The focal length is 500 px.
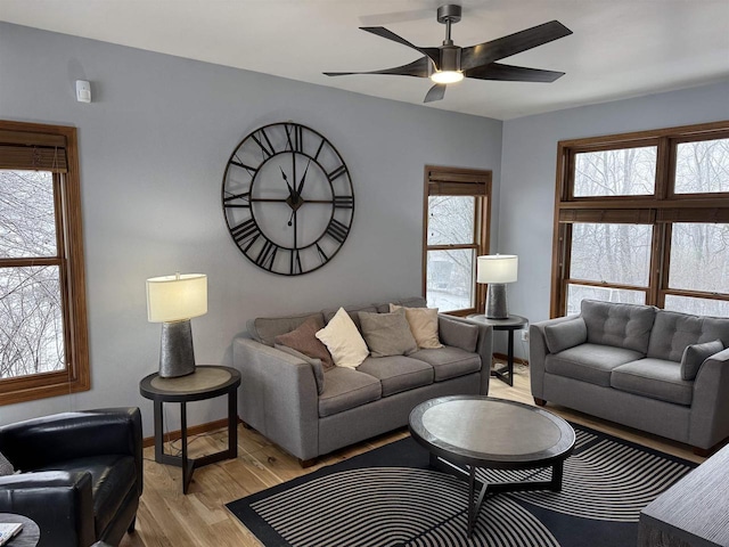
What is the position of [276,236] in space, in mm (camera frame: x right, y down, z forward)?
(-704, -295, 4016)

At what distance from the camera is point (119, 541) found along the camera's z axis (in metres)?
2.28

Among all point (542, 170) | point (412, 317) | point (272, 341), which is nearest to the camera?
point (272, 341)

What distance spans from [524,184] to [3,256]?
4.68 meters

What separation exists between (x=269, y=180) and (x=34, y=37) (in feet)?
5.52

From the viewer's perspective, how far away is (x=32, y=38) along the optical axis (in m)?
2.92

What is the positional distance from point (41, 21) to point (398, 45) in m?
2.03

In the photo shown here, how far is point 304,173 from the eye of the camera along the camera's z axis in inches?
163

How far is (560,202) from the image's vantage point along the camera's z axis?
513 cm

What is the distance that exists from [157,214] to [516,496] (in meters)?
2.91

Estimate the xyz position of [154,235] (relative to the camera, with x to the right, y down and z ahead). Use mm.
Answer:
(-1442, -262, 3455)

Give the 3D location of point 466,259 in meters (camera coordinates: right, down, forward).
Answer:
(1.14, -0.16, 5.61)

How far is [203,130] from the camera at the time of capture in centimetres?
361

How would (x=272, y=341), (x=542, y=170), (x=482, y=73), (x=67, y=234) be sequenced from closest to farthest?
(x=482, y=73)
(x=67, y=234)
(x=272, y=341)
(x=542, y=170)

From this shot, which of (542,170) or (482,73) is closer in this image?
(482,73)

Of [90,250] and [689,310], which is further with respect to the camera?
[689,310]

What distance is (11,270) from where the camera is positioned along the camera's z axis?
3027mm

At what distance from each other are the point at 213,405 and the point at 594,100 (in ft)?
14.0

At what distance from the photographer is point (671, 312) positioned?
4078 mm

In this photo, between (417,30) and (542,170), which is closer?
(417,30)

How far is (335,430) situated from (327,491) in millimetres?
444

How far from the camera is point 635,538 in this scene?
255cm

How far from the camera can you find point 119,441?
8.05 ft
